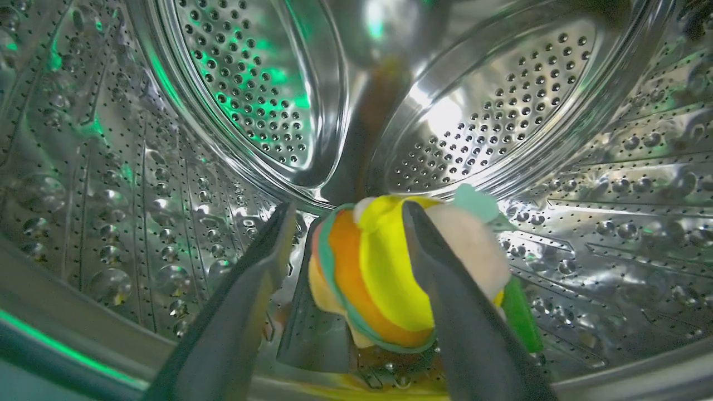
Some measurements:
The estimated depth of the spot at [614, 59] from the camera is 27.9 cm.
The distance between the lens and the spot at [641, 38] is 26.3 cm.
The camera is separated from the spot at [630, 57] by 27.4 cm.
The estimated depth of the spot at [615, 30] from the camera is 27.4 cm.
